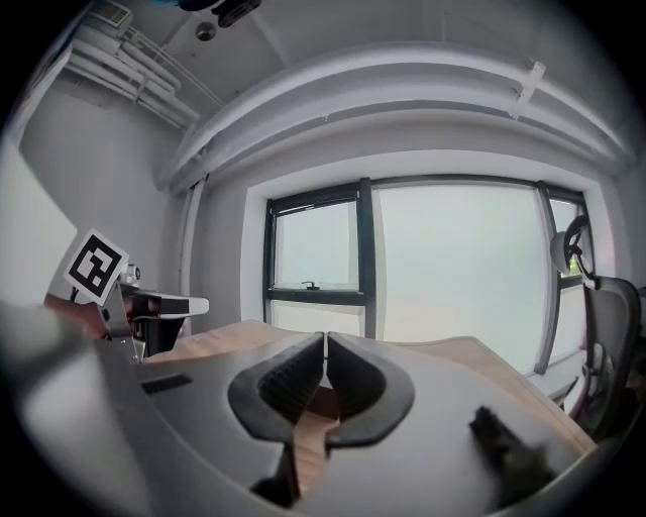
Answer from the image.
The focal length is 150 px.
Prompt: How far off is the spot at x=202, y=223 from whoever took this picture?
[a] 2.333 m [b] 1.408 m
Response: [b]

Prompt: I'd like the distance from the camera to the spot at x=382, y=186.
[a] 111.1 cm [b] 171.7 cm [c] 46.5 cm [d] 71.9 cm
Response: [a]

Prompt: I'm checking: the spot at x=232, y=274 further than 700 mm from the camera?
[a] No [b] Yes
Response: [b]

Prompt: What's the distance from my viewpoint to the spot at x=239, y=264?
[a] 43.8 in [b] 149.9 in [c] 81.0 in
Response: [a]

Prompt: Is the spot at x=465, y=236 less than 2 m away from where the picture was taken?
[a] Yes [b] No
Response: [a]

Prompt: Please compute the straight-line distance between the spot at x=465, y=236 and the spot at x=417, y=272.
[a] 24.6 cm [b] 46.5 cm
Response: [b]

